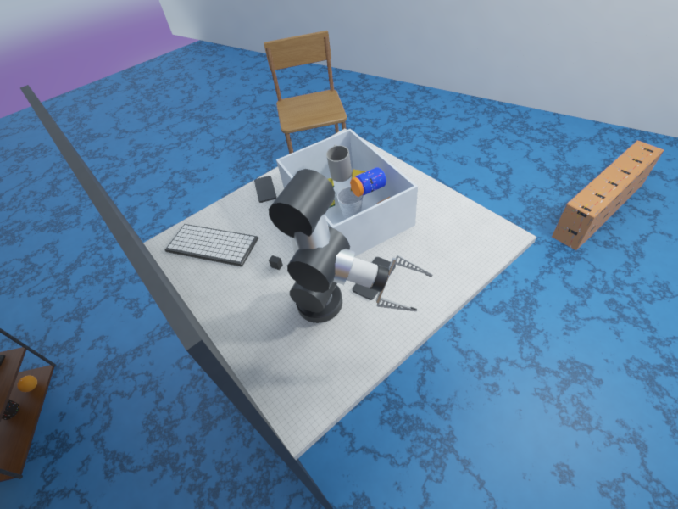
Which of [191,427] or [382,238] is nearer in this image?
[382,238]

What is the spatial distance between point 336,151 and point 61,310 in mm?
2066

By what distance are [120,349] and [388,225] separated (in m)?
1.720

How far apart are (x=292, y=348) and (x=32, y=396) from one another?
1757 millimetres

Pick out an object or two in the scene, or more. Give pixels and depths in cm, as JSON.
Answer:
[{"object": "keyboard", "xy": [213, 244], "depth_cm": 133.1}, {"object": "mug", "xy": [339, 167], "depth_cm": 127.9}, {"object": "jar", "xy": [368, 181], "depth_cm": 123.0}, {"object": "phone", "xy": [264, 189], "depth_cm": 150.6}]

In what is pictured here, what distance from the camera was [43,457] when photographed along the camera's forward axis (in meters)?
1.793

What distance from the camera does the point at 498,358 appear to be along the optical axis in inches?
73.78

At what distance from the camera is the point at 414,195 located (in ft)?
3.963

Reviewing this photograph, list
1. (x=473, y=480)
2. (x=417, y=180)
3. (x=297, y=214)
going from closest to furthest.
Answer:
(x=297, y=214), (x=417, y=180), (x=473, y=480)

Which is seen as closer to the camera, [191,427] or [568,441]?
[568,441]

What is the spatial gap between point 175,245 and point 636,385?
2019mm

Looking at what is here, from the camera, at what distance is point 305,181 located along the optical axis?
809 mm

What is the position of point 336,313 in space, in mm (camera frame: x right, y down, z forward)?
(-6, 168, 1111)

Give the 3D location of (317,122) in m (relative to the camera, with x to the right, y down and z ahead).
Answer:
(-0.140, -0.857, 2.535)

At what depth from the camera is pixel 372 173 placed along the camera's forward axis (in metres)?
1.241

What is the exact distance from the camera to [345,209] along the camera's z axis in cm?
131.3

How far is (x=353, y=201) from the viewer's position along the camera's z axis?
137.5cm

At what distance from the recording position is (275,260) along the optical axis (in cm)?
123.1
